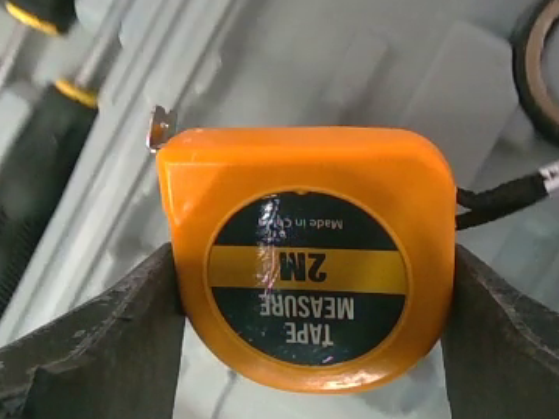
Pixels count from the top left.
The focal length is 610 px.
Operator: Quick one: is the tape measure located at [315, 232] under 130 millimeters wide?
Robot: Yes
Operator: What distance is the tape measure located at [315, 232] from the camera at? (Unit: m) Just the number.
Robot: 0.117
